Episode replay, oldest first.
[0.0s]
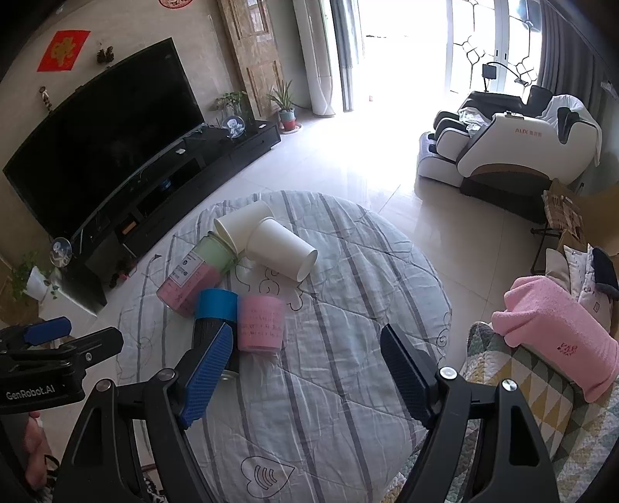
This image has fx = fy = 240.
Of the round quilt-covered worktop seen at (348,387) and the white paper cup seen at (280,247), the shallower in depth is the round quilt-covered worktop.
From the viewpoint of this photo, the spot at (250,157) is 1.84 metres away.
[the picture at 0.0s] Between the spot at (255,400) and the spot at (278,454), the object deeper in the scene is the spot at (255,400).
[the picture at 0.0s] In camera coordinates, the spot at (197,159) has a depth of 1.49 metres.
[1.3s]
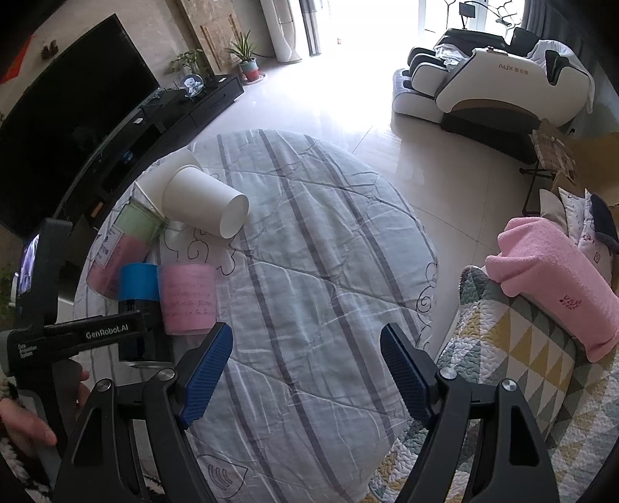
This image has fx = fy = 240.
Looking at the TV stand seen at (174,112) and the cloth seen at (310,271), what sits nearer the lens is the cloth.
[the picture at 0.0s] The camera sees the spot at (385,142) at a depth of 1.85 metres.
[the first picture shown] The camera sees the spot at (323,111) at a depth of 2.27 metres.
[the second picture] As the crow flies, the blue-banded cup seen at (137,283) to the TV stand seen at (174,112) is 1.74 metres.
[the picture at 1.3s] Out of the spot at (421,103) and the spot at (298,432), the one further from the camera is the spot at (421,103).
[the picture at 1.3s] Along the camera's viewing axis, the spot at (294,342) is 0.22 metres out.
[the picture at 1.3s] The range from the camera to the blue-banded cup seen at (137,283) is 0.21 metres.
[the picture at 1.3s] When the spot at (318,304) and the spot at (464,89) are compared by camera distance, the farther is the spot at (464,89).
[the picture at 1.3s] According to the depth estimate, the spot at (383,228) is 0.24 metres from the camera.
